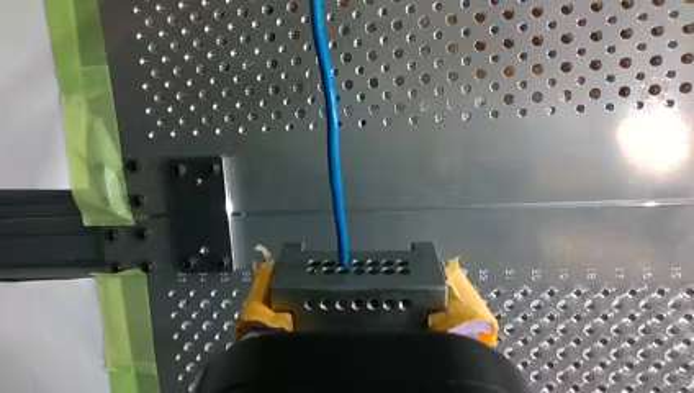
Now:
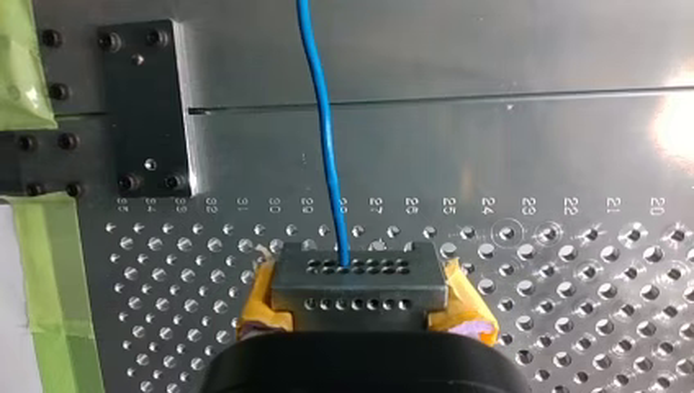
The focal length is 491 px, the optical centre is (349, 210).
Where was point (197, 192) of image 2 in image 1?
[236, 268]
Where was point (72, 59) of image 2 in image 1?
[148, 179]
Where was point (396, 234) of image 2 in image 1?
hidden
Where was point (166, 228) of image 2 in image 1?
[213, 293]
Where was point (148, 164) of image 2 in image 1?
[202, 250]
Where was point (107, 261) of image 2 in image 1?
[168, 317]
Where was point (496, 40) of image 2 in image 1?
[433, 173]
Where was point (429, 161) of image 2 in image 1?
[394, 247]
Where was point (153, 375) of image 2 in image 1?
out of view
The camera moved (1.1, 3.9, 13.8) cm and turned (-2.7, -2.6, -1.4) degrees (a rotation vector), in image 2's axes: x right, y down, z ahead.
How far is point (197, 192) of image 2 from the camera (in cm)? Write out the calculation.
In image 1: (236, 268)
Lens distortion: small
Without the rotation = (236, 268) rotated by (2.7, 2.6, 1.4) degrees = (259, 242)
Disparity in x = 259 - 197 = 62 px
Pixels from centre = 259 - 349 = -90 px
Depth = (focal length * move right - pixels from centre * move ahead) / disparity = (491 * 1.1 - (-90) * 13.8) / 62 = (540.1 - (-1242)) / 62 = 1782.1 / 62 = 28.7 cm
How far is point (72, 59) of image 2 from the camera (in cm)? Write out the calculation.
In image 1: (148, 179)
Lens distortion: small
Without the rotation = (148, 179) rotated by (2.7, 2.6, 1.4) degrees = (174, 152)
Disparity in x = 174 - 72 = 102 px
Pixels from centre = 174 - 349 = -175 px
Depth = (focal length * move right - pixels from centre * move ahead) / disparity = (491 * 1.1 - (-175) * 13.8) / 102 = (540.1 - (-2415)) / 102 = 2955.1 / 102 = 29.0 cm
